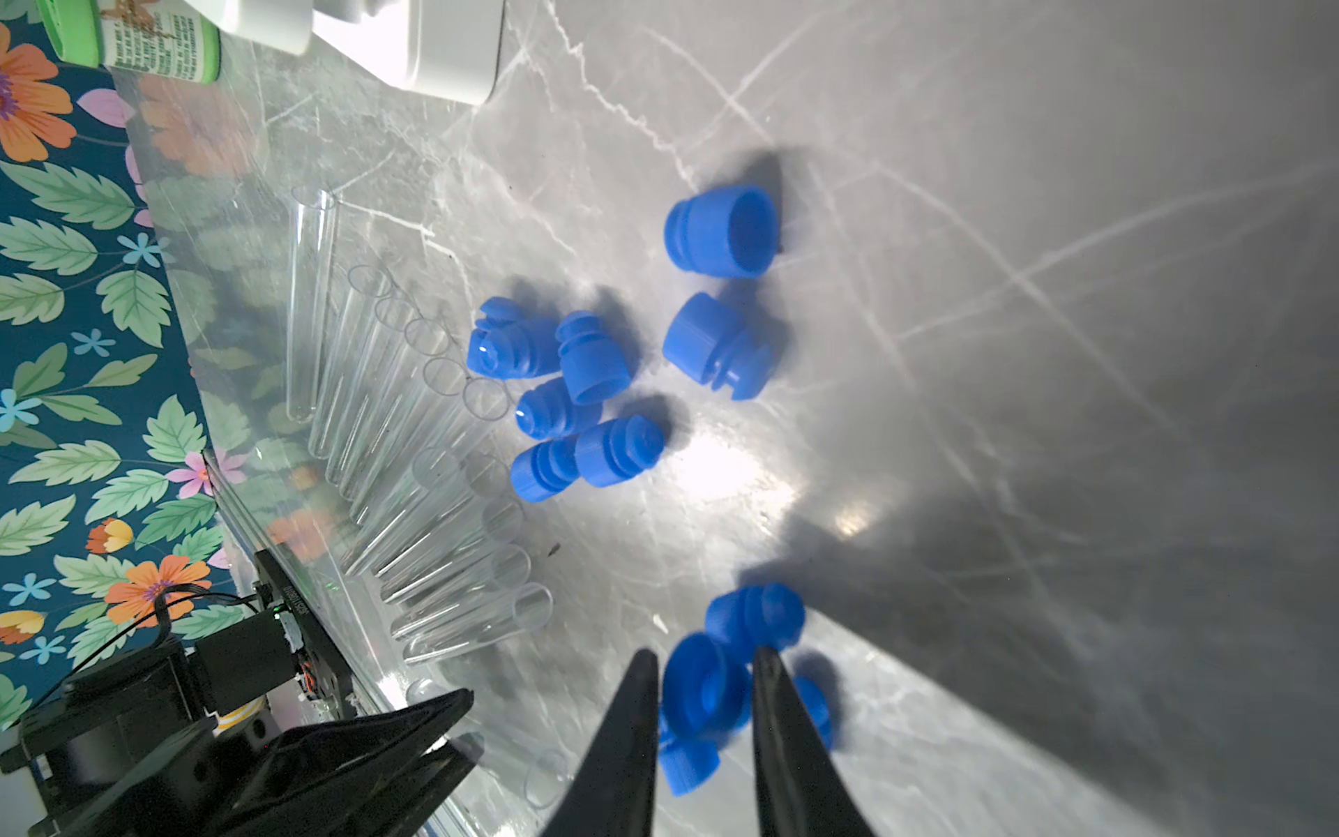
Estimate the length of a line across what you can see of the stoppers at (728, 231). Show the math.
Physical span ~ 2.2 cm
Endpoints: (663, 231), (780, 231)
Span in the image = 780 - 663 = 117 px
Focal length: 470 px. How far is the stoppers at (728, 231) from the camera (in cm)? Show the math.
Distance = focal length * physical span / span in the image = 470 * 2.2 / 117 = 8.8 cm
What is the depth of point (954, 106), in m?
0.071
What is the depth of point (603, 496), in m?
0.141
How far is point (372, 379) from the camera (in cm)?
22.3
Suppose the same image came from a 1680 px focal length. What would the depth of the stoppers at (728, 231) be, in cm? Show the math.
Distance = focal length * physical span / span in the image = 1680 * 2.2 / 117 = 31.6 cm
